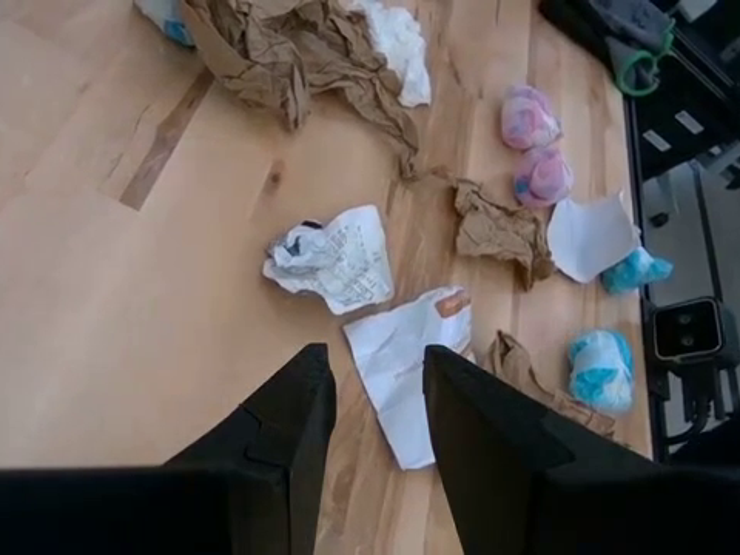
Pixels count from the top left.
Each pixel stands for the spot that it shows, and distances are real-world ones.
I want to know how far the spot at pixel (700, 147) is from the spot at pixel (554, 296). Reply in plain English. About 54.0cm, straight-line.
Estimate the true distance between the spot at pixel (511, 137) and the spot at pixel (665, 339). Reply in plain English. 19.0cm
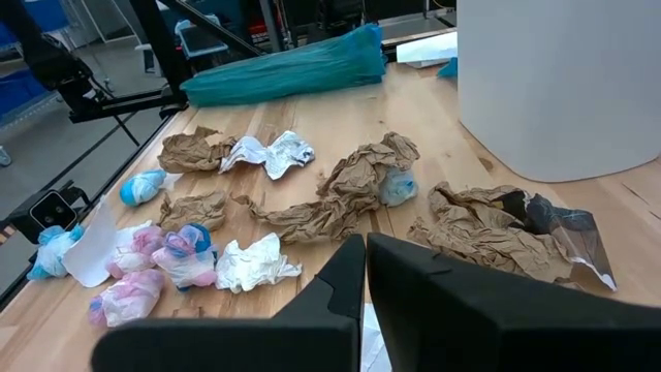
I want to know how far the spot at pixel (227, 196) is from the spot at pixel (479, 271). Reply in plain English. About 37.6cm, straight-line.
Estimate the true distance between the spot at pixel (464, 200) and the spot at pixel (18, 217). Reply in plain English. 46.4cm
